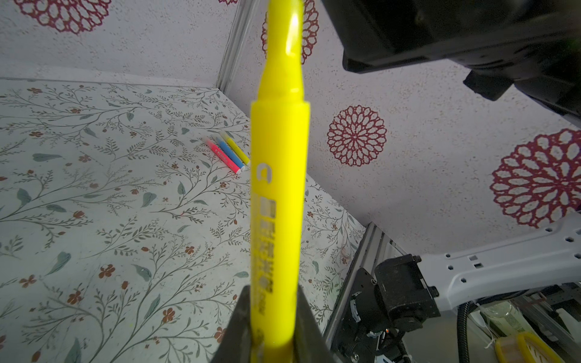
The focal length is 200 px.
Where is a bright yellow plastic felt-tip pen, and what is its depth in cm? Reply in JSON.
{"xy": [279, 112], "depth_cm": 4.8}
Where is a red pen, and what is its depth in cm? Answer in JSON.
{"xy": [210, 144], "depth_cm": 52.6}
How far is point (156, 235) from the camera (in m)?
0.323
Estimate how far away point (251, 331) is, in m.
0.068
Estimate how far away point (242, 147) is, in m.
0.597
